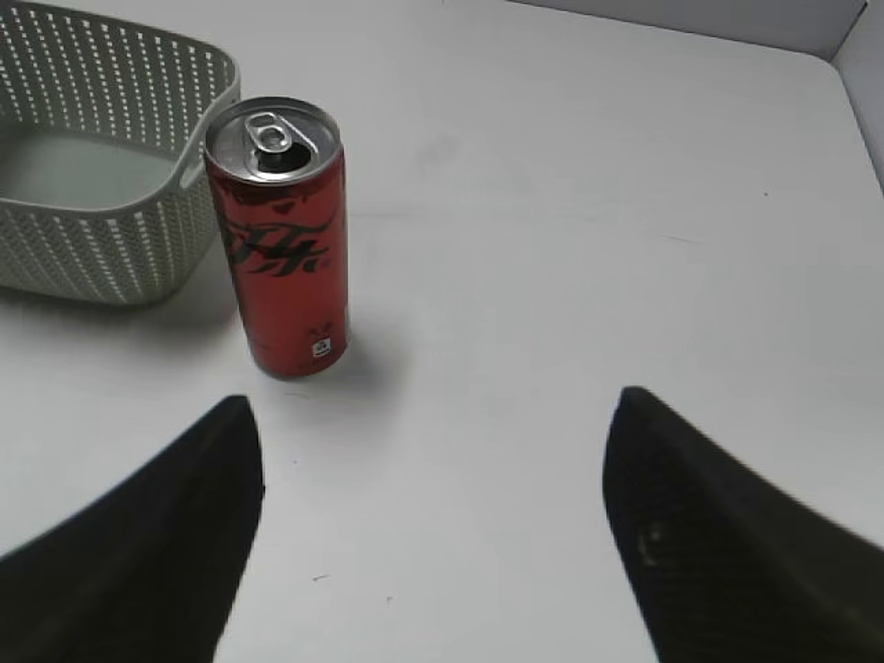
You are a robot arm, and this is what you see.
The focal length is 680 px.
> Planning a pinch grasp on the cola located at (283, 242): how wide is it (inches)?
2.1 inches
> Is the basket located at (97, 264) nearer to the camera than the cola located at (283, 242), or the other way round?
The cola
